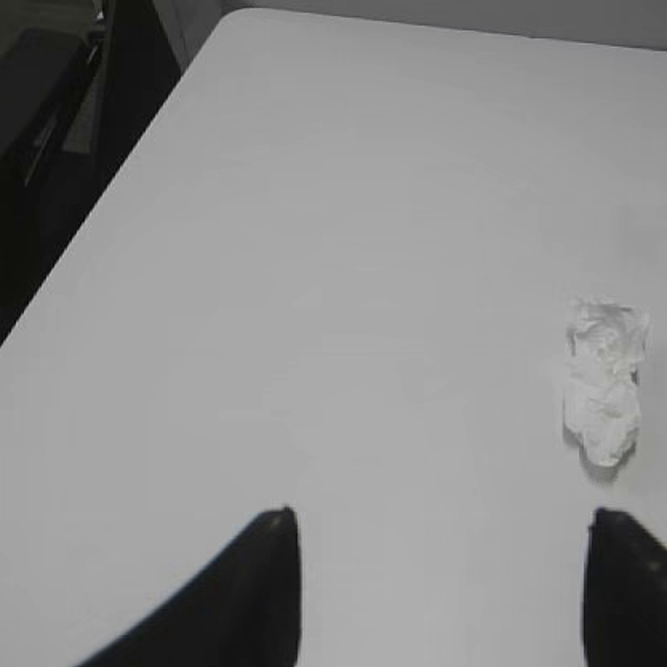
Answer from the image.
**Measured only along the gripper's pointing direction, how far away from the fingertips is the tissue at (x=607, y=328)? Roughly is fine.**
29 cm in the pointing direction.

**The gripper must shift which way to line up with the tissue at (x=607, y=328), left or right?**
Right, that's it.

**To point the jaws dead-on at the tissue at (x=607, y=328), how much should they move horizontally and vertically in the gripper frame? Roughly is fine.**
Go 9 cm right and 6 cm down.

